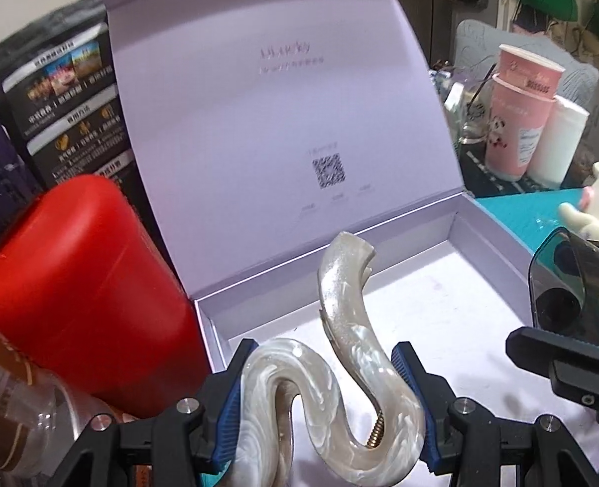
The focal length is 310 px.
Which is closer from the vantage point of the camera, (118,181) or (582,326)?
(582,326)

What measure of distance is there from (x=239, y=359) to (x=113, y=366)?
78 mm

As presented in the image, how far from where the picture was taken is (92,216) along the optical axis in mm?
108

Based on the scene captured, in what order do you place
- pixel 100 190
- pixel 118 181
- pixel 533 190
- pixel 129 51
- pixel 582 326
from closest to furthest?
pixel 582 326 < pixel 100 190 < pixel 129 51 < pixel 118 181 < pixel 533 190

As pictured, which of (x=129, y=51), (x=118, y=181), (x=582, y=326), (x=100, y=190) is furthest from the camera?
(x=118, y=181)

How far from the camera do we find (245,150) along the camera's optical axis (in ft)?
0.58

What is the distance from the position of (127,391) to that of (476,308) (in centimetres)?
24.5

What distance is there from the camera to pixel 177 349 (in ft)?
0.52

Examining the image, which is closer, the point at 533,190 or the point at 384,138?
the point at 384,138

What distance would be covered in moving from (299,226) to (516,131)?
0.30 meters

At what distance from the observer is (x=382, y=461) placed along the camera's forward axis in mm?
65

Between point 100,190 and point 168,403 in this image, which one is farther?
point 168,403

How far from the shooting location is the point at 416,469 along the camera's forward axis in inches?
5.39

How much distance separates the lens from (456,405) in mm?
68

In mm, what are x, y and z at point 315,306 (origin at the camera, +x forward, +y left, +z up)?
(227, -12, -48)

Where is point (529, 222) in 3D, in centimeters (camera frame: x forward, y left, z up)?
(26.4, -24.9, 2.9)

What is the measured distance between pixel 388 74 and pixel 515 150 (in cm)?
23.0

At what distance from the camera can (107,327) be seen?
0.11 m

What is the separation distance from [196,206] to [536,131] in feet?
1.24

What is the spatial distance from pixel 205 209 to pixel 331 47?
0.457 feet

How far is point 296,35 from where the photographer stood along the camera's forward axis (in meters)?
0.17

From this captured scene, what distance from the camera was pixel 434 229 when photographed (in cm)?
23.6

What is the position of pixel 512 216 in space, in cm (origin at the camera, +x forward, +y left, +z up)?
(27.2, -22.9, 3.4)
